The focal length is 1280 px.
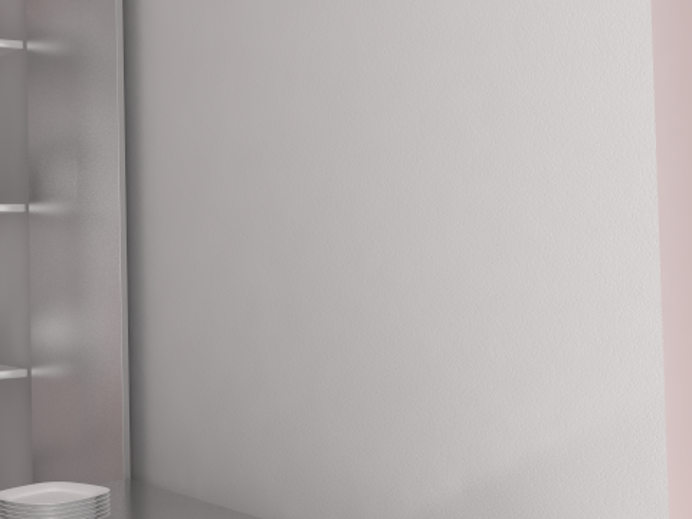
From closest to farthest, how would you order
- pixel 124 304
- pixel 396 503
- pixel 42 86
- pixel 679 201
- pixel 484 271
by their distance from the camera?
1. pixel 679 201
2. pixel 484 271
3. pixel 396 503
4. pixel 124 304
5. pixel 42 86

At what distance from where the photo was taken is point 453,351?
7.91ft

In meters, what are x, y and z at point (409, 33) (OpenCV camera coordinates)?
(0.12, -0.44, 2.49)

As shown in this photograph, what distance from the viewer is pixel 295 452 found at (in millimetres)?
2835

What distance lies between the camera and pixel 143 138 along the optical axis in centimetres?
337

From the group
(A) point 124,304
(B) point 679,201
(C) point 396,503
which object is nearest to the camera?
(B) point 679,201

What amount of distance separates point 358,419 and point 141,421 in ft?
3.14

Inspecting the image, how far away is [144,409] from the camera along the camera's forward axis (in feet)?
11.1

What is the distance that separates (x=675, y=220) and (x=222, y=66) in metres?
1.35

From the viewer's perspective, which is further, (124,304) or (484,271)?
(124,304)

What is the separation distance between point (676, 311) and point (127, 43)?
6.23 ft

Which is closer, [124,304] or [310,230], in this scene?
[310,230]

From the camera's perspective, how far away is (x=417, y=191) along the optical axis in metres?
2.48

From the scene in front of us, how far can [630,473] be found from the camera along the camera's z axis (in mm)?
2087

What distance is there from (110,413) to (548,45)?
5.70 feet

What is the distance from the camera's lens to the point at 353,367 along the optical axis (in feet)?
8.73

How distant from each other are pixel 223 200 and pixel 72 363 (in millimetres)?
838

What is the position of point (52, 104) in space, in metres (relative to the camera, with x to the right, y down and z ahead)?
(-0.86, -0.45, 3.66)

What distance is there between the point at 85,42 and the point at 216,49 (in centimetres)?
59

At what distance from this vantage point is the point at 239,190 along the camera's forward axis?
2993mm

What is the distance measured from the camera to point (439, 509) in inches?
96.8

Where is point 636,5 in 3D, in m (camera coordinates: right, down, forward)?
(0.46, -0.41, 2.04)

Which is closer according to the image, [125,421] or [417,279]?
[417,279]
